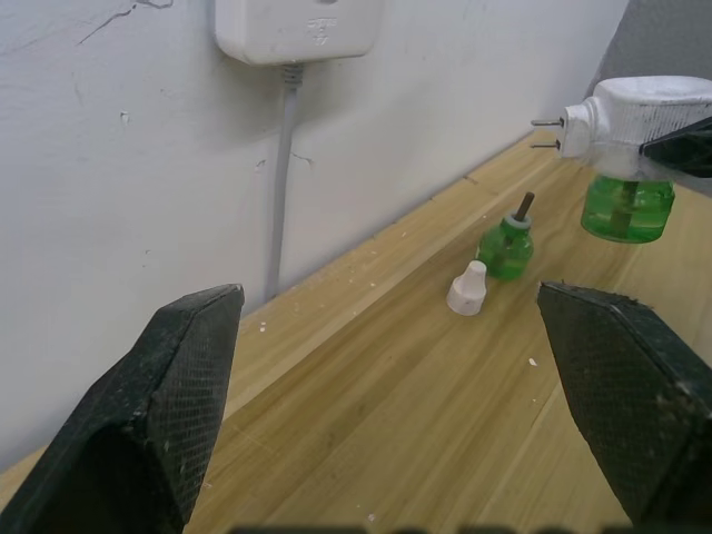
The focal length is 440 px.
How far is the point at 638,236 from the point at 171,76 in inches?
10.08

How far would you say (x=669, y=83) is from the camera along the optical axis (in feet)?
0.72

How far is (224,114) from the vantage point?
0.724ft

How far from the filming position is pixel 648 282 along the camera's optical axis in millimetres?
393

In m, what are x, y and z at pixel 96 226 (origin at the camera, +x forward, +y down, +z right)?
(0.200, -0.017, -0.118)

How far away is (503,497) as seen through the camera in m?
0.24

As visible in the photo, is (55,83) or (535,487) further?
(535,487)

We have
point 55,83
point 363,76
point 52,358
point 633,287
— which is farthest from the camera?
point 633,287

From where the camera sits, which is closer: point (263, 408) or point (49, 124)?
point (49, 124)

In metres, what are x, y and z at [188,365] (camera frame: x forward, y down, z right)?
(0.071, 0.016, -0.027)

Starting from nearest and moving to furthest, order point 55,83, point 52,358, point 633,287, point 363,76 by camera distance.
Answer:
point 55,83
point 52,358
point 363,76
point 633,287

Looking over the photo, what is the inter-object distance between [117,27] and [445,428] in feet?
0.84

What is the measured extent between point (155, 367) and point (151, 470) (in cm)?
1.4

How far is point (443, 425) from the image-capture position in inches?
10.53

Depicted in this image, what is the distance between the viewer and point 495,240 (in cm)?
36.9

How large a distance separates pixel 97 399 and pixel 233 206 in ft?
0.68

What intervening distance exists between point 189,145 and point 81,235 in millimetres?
64

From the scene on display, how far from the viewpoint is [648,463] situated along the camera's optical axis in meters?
0.07

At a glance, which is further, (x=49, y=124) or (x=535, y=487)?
(x=535, y=487)

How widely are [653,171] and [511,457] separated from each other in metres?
0.17

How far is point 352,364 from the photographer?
11.60 inches

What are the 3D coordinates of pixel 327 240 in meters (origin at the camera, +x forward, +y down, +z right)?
(0.359, -0.019, -0.022)

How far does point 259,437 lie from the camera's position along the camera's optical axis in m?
0.25
